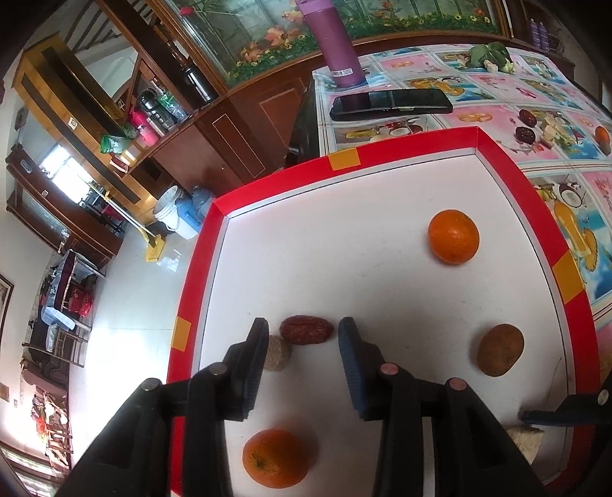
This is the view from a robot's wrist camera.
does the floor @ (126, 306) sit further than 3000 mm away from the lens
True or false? false
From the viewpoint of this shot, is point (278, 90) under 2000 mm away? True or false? true
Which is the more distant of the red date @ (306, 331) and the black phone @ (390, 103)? I'd go with the black phone.
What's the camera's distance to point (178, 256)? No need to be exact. Estimated at 1700 mm.
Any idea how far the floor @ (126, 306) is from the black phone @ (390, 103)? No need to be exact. Around 2446 mm.
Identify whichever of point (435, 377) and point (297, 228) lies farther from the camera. Point (297, 228) lies farther out.
